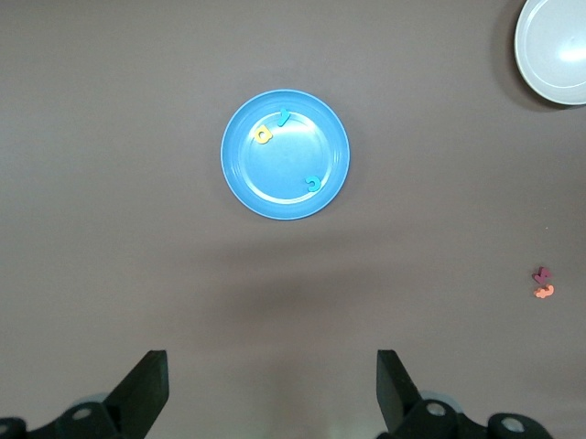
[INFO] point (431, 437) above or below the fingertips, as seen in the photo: below
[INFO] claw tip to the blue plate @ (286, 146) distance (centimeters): 43.5
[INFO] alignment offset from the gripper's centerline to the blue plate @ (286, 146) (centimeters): 0.6 to the left and 14.8 up
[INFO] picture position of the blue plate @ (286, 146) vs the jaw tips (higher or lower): higher
